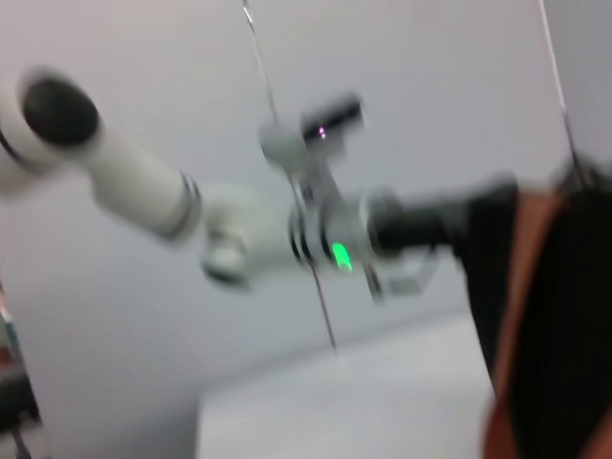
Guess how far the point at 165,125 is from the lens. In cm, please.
82.1 cm
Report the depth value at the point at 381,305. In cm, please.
87.2 cm
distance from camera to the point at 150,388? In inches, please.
33.1 in
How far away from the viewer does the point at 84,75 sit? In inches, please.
31.6 in
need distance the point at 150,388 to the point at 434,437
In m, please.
0.441 m
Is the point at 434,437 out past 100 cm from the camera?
No
